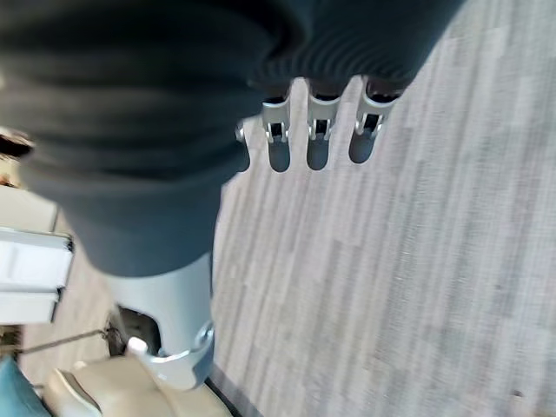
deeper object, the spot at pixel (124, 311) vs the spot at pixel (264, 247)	spot at pixel (264, 247)
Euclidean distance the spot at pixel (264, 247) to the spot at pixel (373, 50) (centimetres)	90.1
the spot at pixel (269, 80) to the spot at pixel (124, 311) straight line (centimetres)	7.9
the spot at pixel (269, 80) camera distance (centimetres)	6.4
